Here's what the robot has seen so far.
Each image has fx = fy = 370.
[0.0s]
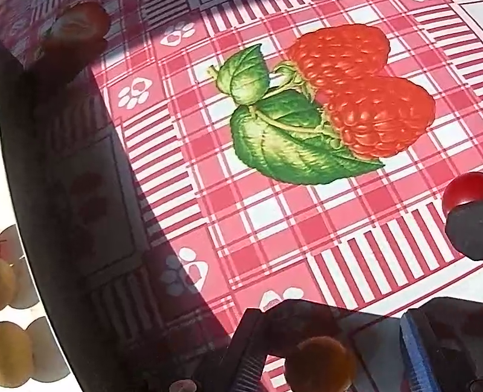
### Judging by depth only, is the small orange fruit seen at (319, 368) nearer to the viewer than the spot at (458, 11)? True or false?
True

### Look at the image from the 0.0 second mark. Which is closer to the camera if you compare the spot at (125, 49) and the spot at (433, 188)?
The spot at (433, 188)

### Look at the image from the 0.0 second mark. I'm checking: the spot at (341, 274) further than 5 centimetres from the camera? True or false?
True

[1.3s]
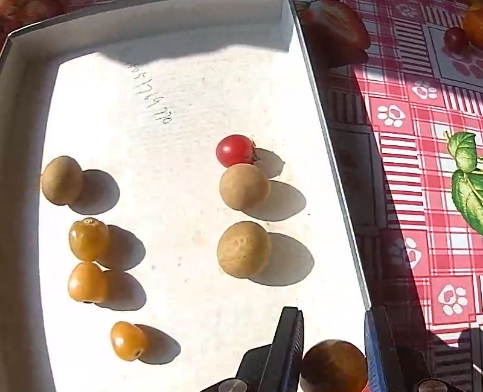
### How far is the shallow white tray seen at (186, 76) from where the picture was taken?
23.6 centimetres

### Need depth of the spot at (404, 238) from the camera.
19.7 centimetres

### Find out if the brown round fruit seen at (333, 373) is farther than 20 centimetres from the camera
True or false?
False

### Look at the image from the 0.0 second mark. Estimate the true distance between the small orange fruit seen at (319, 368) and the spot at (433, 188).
7.9 centimetres

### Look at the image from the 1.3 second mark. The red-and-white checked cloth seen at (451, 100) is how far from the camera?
23.5 centimetres

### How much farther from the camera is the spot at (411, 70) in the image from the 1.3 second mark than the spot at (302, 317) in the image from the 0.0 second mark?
12.2 centimetres

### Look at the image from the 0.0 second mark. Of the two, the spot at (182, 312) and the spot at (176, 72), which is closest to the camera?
The spot at (182, 312)

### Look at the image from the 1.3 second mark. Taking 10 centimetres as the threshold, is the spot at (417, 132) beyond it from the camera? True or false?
True

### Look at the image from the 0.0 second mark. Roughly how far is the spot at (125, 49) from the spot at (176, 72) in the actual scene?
4.5 centimetres

